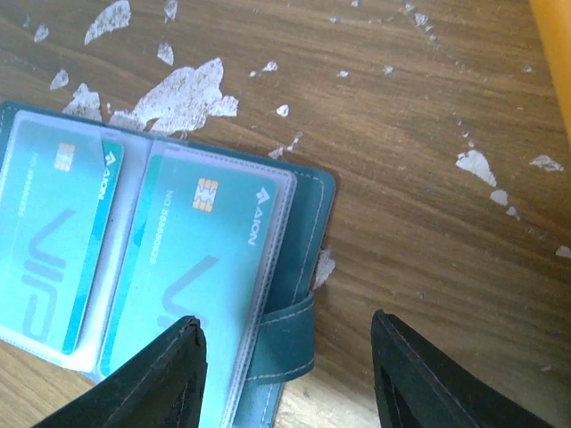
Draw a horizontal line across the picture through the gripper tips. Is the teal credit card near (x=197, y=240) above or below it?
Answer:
Above.
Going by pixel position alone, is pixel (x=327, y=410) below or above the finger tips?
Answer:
Below.
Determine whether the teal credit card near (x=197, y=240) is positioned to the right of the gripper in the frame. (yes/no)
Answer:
no
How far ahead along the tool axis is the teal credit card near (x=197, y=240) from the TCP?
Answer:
1.2in forward.
